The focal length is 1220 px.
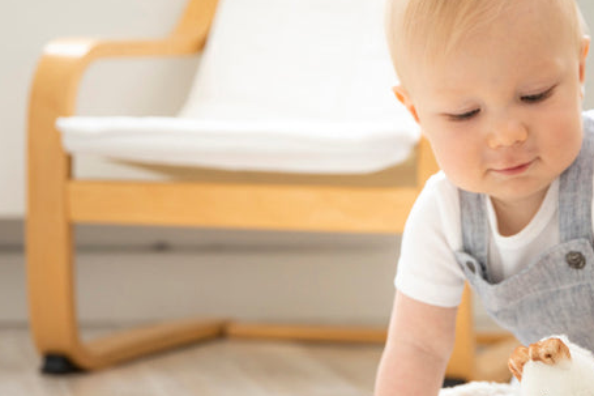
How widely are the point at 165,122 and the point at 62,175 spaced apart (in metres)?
0.18

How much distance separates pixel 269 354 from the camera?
76.7 inches

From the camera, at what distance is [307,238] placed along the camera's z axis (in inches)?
93.4

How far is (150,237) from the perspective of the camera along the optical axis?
2.36 meters

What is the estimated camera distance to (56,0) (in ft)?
7.48

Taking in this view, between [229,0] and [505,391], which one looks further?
[229,0]

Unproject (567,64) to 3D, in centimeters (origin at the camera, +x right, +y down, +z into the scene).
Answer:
(21, -10, 95)

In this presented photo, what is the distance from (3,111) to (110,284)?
0.37 metres

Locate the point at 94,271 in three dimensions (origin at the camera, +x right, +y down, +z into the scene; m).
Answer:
(-0.38, 0.14, 2.32)

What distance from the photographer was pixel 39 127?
1.76 m

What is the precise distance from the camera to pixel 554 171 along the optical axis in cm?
99

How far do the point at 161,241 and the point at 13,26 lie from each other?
1.57 feet

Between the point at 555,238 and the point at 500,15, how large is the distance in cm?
23

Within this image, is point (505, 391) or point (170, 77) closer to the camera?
point (505, 391)

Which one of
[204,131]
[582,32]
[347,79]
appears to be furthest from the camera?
[347,79]

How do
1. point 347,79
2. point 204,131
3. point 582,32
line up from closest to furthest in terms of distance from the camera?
point 582,32, point 204,131, point 347,79

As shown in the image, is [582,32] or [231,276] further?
[231,276]

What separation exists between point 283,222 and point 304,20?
621mm

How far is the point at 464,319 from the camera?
1564 millimetres

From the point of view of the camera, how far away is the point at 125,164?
5.88 feet

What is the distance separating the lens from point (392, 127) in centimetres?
157

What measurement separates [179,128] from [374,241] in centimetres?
79

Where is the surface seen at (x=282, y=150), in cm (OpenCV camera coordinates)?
(-2, -6, 160)
